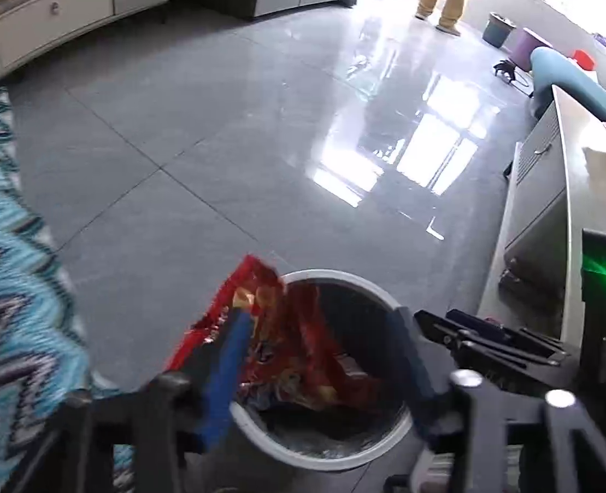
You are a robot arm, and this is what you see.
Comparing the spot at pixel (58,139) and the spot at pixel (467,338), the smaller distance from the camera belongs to the spot at pixel (467,338).
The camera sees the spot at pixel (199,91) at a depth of 1.01 m.
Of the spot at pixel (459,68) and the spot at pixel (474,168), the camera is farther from the spot at pixel (459,68).
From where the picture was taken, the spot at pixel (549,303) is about 0.59 m away.
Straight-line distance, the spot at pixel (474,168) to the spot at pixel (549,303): 0.64 m.
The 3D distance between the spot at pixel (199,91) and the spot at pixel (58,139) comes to 0.50 m.
